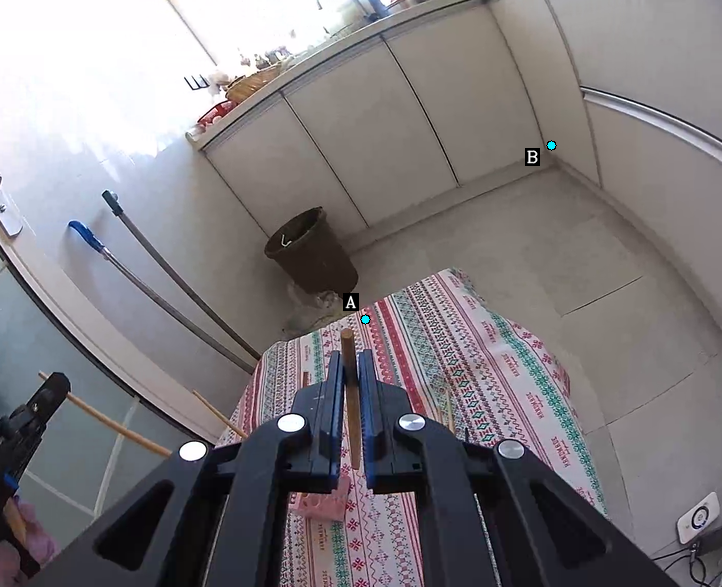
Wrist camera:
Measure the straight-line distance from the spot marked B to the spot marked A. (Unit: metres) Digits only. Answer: 1.001
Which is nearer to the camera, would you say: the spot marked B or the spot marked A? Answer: spot marked A
